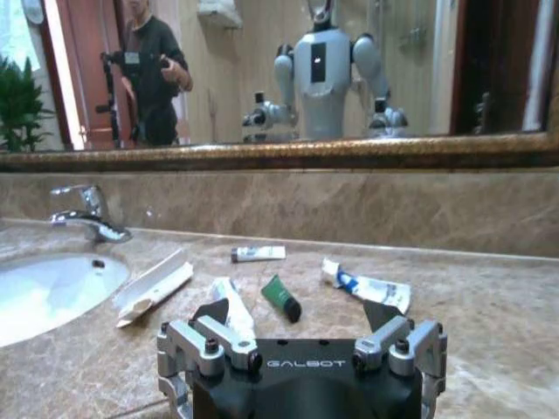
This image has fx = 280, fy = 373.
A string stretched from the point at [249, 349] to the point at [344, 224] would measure 53 centimetres.
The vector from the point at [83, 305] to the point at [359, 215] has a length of 55 centimetres.
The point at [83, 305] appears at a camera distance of 52 centimetres.
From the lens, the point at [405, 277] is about 50 centimetres away.
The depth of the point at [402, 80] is 210 centimetres.
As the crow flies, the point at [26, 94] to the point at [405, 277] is 151 centimetres.
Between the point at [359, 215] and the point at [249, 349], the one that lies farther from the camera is the point at [359, 215].
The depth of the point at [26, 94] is 117 centimetres.
